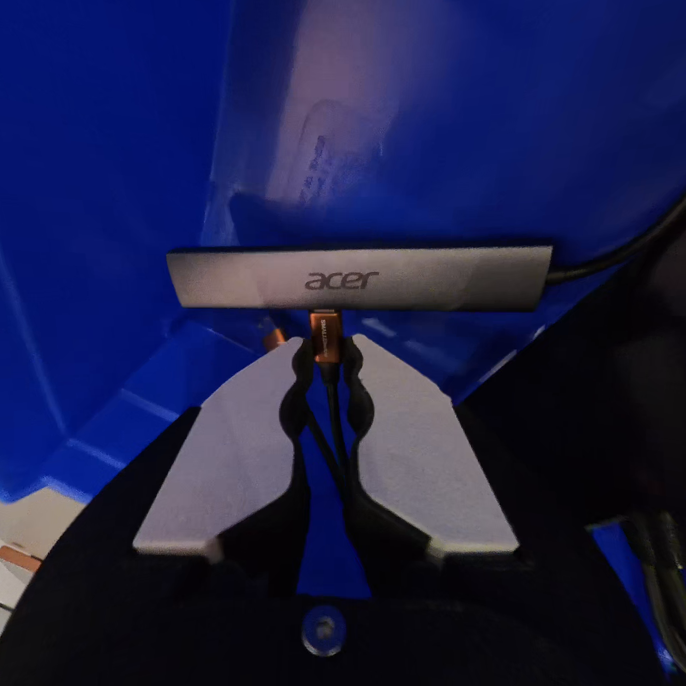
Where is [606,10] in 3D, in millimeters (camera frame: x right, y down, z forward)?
(56, -71, 89)

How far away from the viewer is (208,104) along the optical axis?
0.377 ft

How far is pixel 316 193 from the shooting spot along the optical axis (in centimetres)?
12.9

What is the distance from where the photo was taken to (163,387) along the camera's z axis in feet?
0.517

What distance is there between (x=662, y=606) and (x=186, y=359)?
0.202m

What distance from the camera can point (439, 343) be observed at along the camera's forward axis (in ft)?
0.509

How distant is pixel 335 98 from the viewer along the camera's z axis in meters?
0.111

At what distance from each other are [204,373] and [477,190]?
0.433ft

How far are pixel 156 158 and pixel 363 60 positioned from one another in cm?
6.2

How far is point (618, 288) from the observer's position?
11.5 cm

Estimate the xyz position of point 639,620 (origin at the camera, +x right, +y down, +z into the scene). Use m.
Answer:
(0.042, 0.040, 0.052)

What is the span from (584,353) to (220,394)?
0.340ft

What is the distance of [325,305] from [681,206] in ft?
0.332

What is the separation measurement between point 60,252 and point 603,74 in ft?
0.449

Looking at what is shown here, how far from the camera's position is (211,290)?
138mm

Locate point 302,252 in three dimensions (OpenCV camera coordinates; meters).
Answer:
(-0.014, -0.030, 0.127)

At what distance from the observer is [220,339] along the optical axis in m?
0.184

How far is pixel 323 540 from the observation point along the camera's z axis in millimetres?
144
